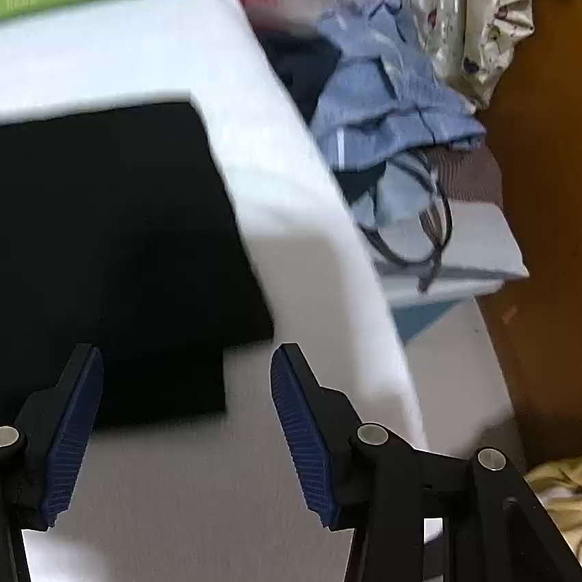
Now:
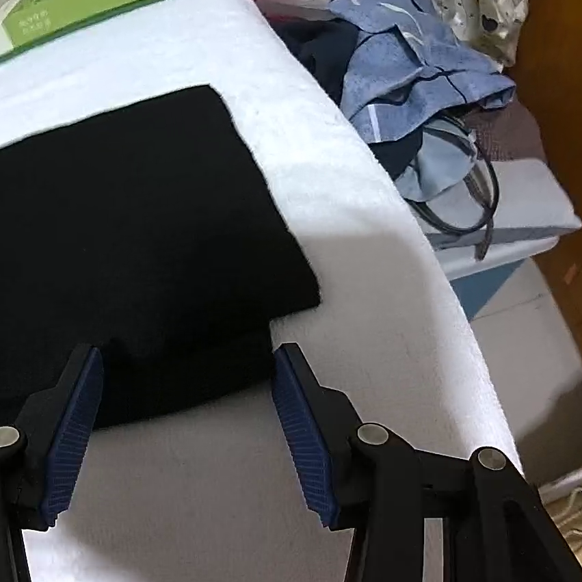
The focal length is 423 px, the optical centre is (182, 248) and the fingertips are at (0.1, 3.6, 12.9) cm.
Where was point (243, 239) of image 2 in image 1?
[209, 261]
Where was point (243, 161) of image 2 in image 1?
[214, 183]
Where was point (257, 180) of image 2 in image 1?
[226, 205]
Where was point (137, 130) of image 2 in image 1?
[114, 135]
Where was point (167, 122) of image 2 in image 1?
[145, 132]
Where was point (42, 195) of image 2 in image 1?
[8, 191]
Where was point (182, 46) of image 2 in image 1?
[166, 47]
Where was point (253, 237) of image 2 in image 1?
[217, 260]
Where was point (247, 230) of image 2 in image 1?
[213, 252]
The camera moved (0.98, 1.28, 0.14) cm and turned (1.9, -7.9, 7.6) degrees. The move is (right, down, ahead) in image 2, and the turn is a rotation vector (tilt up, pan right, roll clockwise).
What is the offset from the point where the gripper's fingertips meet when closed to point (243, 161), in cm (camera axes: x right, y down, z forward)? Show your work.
In image 1: (214, 183)
Lens distortion: small
Without the rotation = (214, 183) rotated by (-1.9, 7.9, -7.6) degrees = (265, 189)
Shift in y = 189 − 161 = 28 px
Pixels from centre = 189 − 248 = -59 px
Depth = (focal length × move down − pixels from centre × move ahead) ÷ shift = (423 × 1.28 − (-59) × 0.14) ÷ 28 = (541.44 − (-8.26)) ÷ 28 = 549.7 ÷ 28 = 19.6 cm
Right of the camera = (x − centre x) × depth ÷ focal length = (243 − 182) × 19.6 ÷ 423 = 2.8 cm
Down from the camera = (y − centre y) × depth ÷ focal length = (161 − 248) × 19.6 ÷ 423 = -4.0 cm
From the fingertips = (right, down, depth) − fingertips = (2.8, -4.0, 19.6) − (0.1, 3.6, 12.9) = (2.7, -7.6, 6.7) cm
Between the fingers? no
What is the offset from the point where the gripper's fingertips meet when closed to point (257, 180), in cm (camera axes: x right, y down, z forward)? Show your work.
In image 1: (226, 205)
Lens distortion: small
Without the rotation = (226, 205) rotated by (-1.9, 7.9, -7.6) degrees = (280, 209)
Shift in y = 209 − 180 = 29 px
Pixels from centre = 209 − 248 = -39 px
Depth = (focal length × move down − pixels from centre × move ahead) ÷ shift = (423 × 1.28 − (-39) × 0.14) ÷ 29 = (541.44 − (-5.46)) ÷ 29 = 546.9 ÷ 29 = 18.9 cm
Right of the camera = (x − centre x) × depth ÷ focal length = (257 − 182) × 18.9 ÷ 423 = 3.4 cm
Down from the camera = (y − centre y) × depth ÷ focal length = (180 − 248) × 18.9 ÷ 423 = -3.0 cm
From the fingertips = (right, down, depth) − fingertips = (3.4, -3.0, 18.9) − (0.1, 3.6, 12.9) = (3.3, -6.6, 6.0) cm
Between the fingers? no
